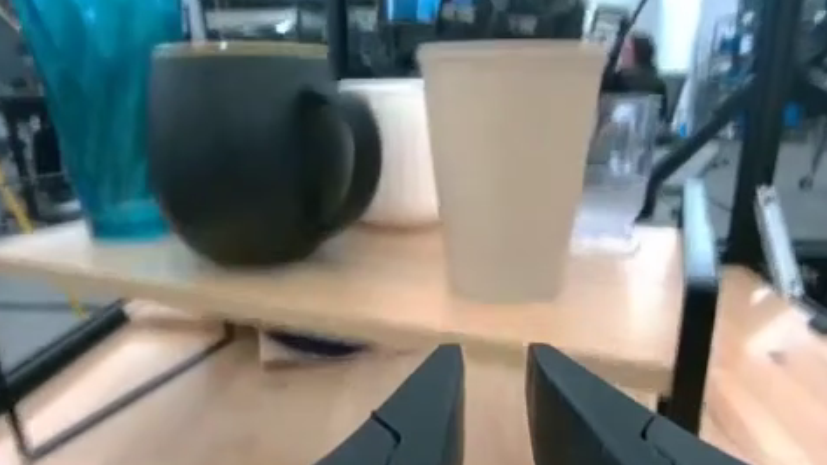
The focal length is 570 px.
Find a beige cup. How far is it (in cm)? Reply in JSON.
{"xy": [511, 86], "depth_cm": 21.3}
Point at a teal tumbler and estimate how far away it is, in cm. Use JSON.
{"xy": [95, 0], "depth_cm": 30.6}
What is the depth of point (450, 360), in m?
0.096
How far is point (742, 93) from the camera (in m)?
0.709
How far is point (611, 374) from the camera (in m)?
0.205
